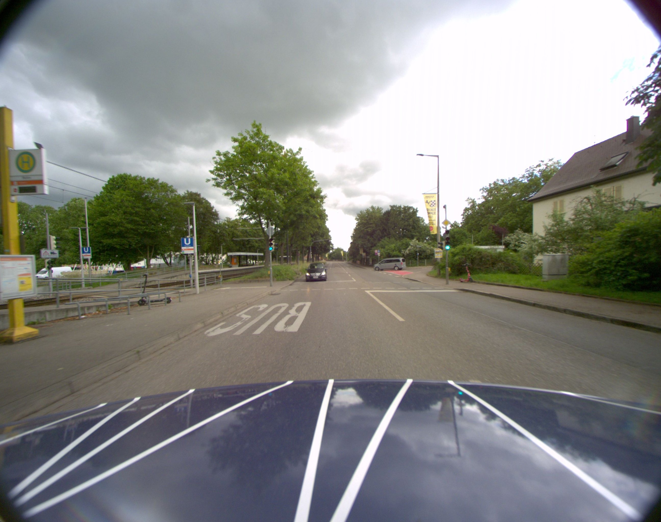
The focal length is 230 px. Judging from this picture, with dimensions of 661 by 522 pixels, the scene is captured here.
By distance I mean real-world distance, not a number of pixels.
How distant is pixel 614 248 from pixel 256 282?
66.1 ft

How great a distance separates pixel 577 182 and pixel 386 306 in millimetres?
24559

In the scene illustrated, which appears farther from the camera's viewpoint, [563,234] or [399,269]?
[399,269]

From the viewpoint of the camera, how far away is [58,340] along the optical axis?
5.28 metres

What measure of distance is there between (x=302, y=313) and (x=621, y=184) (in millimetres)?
25226

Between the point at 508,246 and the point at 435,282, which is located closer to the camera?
the point at 435,282

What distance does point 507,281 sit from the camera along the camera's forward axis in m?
13.2

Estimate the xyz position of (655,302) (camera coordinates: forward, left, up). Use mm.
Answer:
(7004, -9753, -1170)

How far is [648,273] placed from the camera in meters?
8.08

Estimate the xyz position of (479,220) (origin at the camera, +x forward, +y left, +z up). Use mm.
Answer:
(64923, -41390, 11936)

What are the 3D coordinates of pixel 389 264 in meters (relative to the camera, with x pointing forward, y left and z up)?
(36.79, -9.11, -0.15)

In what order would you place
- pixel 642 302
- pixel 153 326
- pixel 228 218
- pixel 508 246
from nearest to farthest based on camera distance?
1. pixel 153 326
2. pixel 642 302
3. pixel 508 246
4. pixel 228 218

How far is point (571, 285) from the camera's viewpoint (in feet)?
34.9

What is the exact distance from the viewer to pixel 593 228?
12.5 metres

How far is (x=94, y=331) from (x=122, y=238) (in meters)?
25.3

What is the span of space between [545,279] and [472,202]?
66839 mm

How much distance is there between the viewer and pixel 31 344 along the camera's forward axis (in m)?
4.92

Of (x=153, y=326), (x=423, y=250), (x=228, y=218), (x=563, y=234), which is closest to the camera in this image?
(x=153, y=326)

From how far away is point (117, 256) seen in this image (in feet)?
83.0

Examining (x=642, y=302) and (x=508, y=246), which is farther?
(x=508, y=246)

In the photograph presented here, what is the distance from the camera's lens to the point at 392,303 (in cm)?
915

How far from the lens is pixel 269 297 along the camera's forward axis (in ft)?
38.8

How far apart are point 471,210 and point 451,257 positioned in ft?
207
